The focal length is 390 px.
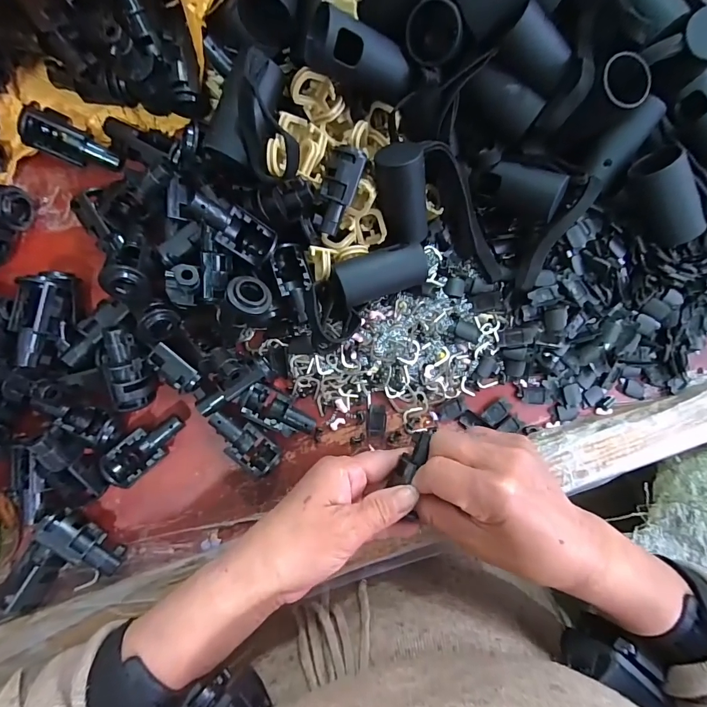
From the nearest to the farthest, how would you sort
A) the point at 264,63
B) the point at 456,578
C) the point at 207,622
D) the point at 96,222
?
the point at 207,622, the point at 264,63, the point at 96,222, the point at 456,578

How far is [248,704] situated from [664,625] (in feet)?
0.747

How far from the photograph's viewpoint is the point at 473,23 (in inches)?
8.92

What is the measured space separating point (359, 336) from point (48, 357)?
19.7cm

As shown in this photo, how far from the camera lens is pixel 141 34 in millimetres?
250

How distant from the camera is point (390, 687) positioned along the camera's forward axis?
0.180m

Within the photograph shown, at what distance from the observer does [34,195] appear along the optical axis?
265mm

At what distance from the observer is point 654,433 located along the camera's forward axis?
306 millimetres

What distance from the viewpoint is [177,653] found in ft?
0.634

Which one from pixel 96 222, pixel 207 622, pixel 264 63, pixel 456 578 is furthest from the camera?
pixel 456 578

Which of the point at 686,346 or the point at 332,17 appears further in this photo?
the point at 686,346

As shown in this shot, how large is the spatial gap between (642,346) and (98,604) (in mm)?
425

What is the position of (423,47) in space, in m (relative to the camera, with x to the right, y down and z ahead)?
(0.051, -0.220, 0.281)

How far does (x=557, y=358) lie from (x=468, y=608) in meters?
0.189

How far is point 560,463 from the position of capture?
29.4 centimetres

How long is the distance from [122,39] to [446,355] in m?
0.281

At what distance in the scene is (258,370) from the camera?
0.258 metres

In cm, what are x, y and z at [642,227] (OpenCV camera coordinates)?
(21.2, -9.2, 28.6)

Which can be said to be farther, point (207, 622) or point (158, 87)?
point (158, 87)

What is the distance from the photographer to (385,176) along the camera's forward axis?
0.249m

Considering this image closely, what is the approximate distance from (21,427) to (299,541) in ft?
0.678

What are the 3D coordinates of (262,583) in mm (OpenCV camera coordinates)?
(-46, 116, 197)
